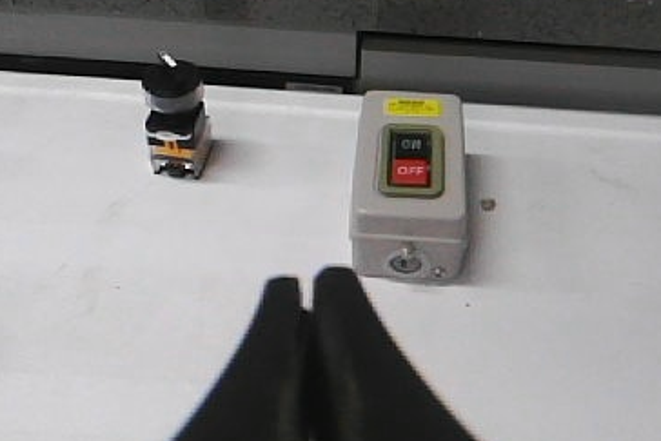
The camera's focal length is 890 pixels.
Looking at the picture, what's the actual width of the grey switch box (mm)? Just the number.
56
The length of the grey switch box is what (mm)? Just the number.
106
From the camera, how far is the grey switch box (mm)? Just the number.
443
